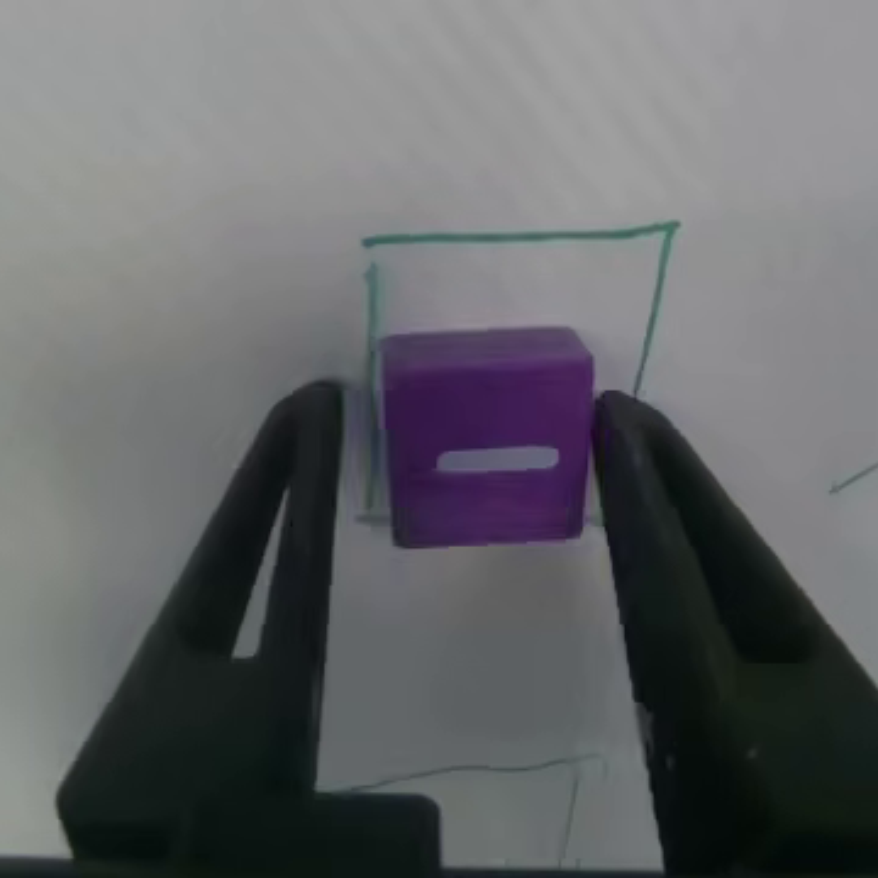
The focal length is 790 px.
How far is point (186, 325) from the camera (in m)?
0.121
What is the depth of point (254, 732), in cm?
8.5
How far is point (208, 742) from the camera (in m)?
0.084
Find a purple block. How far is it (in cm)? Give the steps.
Position in the image: (488, 389)
Opposite edges: (389, 441), (589, 432)
Size in the image = sqrt((589 - 389)**2 + (441 - 432)**2) = 200 px
True size ~ 3.3 cm
Depth = focal length * true size / size in the image = 790 * 3.3 / 200 = 13.0 cm
